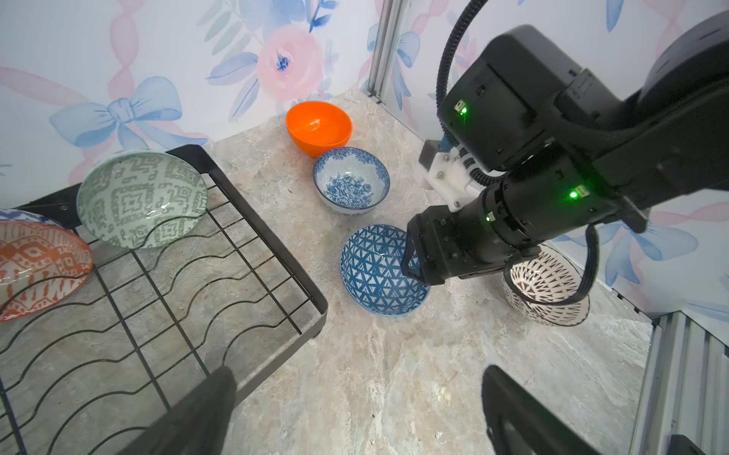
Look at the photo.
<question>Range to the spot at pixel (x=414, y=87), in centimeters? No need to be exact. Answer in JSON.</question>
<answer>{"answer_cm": 60}</answer>
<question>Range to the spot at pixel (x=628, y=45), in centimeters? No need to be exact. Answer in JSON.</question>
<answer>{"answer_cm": 34}</answer>
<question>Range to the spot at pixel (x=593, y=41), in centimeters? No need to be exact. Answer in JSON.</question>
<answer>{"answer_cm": 36}</answer>
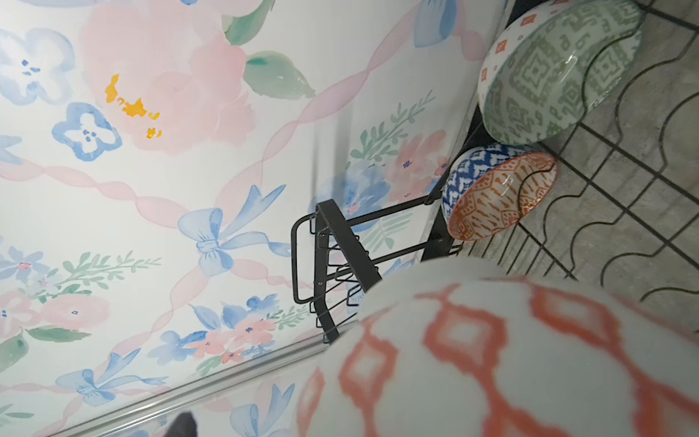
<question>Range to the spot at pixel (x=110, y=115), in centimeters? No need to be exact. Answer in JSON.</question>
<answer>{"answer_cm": 34}</answer>
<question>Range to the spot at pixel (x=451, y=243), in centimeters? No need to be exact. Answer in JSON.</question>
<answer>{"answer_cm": 60}</answer>
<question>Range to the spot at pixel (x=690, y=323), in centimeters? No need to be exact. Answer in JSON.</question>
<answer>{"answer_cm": 36}</answer>
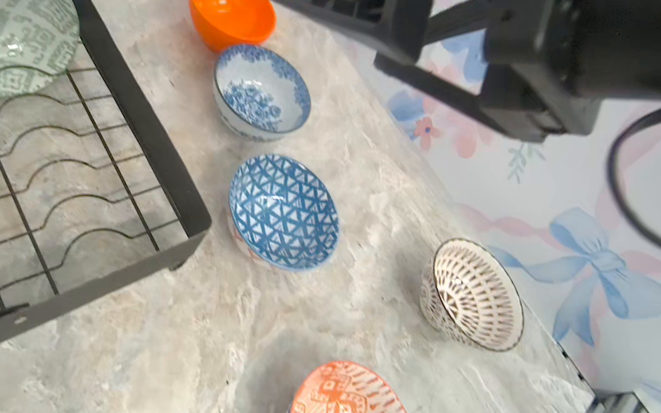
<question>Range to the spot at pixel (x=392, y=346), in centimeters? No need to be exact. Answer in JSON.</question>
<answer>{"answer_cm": 47}</answer>
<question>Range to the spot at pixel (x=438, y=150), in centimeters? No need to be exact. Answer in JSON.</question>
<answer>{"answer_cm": 73}</answer>
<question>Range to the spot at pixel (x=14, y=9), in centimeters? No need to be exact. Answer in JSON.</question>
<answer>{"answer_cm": 33}</answer>
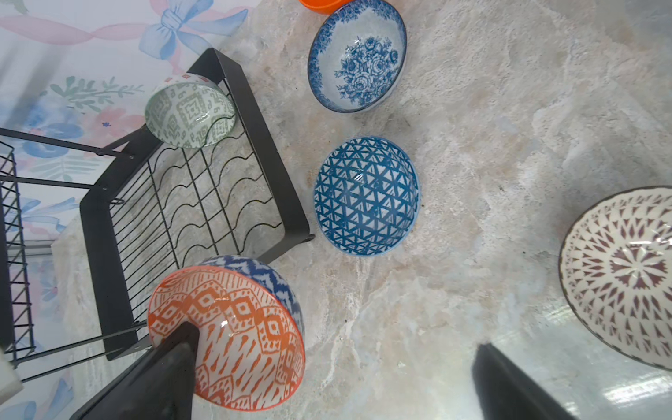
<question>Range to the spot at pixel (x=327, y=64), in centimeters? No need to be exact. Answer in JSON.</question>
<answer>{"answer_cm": 36}</answer>
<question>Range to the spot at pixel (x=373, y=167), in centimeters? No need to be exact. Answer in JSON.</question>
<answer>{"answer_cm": 34}</answer>
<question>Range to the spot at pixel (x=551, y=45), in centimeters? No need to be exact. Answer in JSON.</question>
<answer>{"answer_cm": 28}</answer>
